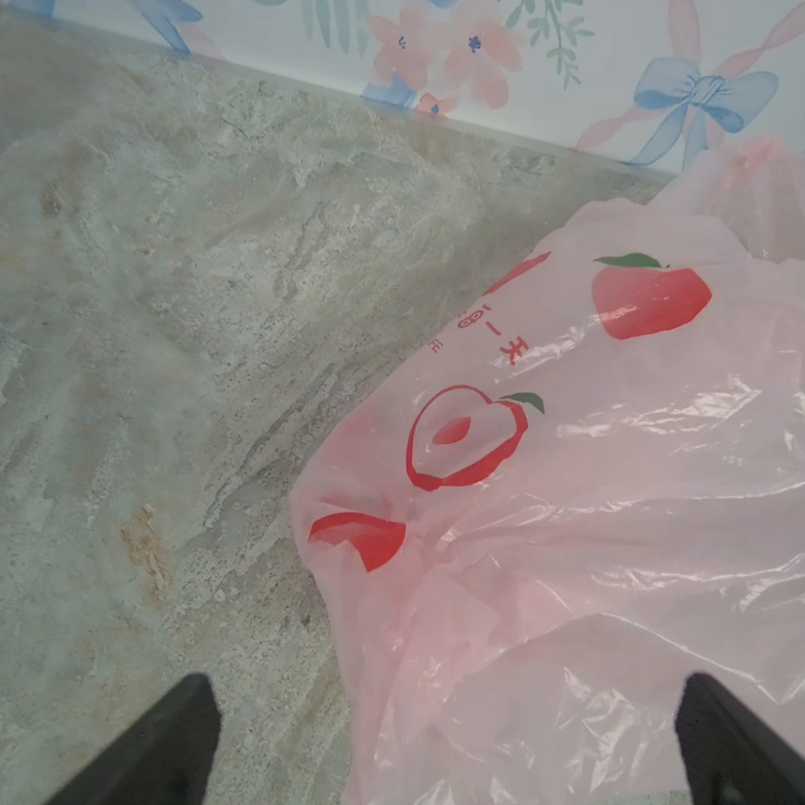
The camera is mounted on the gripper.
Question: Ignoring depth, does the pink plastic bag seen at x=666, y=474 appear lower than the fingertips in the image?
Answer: no

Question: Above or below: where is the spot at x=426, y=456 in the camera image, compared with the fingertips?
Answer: above

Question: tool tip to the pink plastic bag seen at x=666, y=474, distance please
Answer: about 17.1 cm

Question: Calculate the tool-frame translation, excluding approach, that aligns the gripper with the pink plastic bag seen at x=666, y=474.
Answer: right: 9.7 cm, down: 4.6 cm

